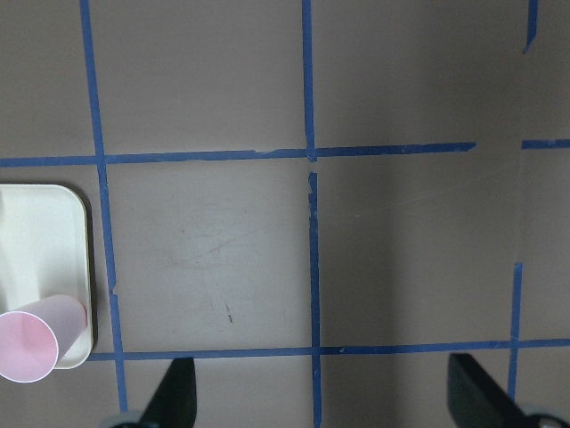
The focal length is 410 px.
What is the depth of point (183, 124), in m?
0.469
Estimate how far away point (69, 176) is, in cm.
47.8
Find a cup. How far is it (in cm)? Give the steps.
Pixel: (27, 348)
Edge pixels: (43, 299), (43, 377)
Span in pixels = 377 - 299 = 78 px
True span ~ 8.4 cm
Depth = focal length * true span / span in pixels = 410 * 8.4 / 78 = 44.2 cm
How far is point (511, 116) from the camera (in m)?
0.465
